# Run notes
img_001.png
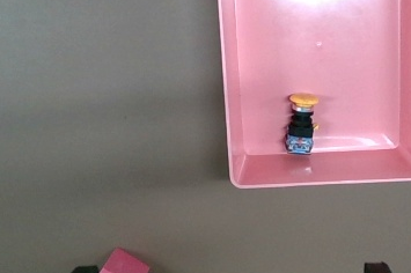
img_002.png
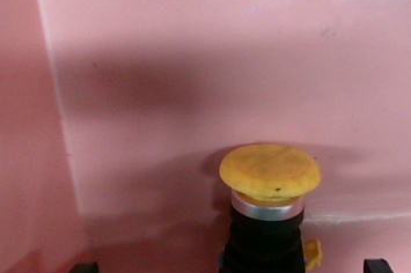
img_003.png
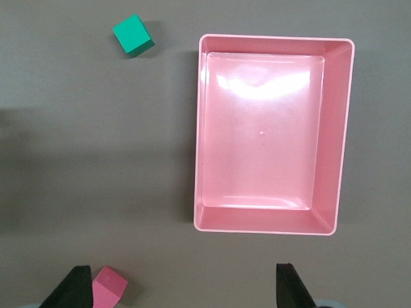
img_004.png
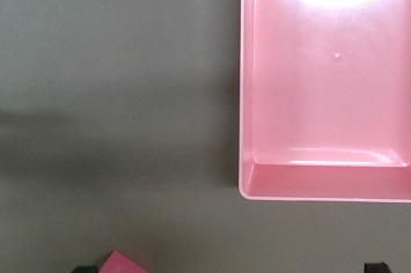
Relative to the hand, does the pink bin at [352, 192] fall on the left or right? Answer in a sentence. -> That's right.
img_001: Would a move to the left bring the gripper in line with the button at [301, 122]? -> nope
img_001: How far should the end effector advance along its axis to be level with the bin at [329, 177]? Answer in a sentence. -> The bin at [329, 177] is 380 mm ahead.
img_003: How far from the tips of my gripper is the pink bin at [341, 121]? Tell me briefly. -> Estimated at 430 mm.
